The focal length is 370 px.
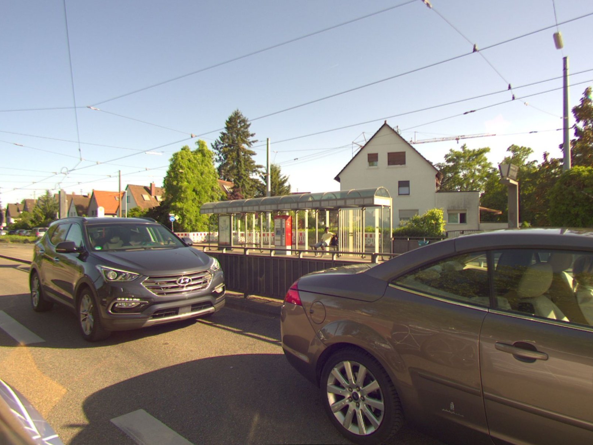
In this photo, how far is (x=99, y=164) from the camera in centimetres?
2192

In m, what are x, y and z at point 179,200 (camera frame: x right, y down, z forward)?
(-14.11, -2.60, 45.71)

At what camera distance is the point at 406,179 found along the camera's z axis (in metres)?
35.2

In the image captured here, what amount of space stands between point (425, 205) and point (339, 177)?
885 centimetres

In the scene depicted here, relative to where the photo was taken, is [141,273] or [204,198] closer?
[141,273]

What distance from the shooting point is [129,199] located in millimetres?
72763

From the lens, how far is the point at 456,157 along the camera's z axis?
5311cm

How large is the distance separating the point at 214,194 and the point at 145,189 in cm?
3216

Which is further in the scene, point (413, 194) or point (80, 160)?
point (413, 194)

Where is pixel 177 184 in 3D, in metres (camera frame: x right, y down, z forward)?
(-14.42, -4.49, 45.68)

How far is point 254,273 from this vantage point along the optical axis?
22.7ft

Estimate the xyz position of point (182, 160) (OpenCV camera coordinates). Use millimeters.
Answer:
(-14181, -7529, 46873)

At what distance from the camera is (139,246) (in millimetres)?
6978

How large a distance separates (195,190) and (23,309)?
4092 centimetres

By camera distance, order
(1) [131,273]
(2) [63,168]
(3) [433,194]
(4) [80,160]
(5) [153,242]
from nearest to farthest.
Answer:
1. (1) [131,273]
2. (5) [153,242]
3. (4) [80,160]
4. (2) [63,168]
5. (3) [433,194]

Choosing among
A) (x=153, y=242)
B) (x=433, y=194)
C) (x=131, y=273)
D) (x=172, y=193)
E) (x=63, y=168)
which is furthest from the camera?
(x=172, y=193)

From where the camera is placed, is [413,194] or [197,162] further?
[197,162]

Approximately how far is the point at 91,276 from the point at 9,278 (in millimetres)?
9612

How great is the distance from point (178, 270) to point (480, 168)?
5810 centimetres

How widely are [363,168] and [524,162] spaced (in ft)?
65.3

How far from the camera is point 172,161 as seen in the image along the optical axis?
4607 centimetres

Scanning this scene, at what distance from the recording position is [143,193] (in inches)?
2938

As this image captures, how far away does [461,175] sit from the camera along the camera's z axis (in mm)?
57109
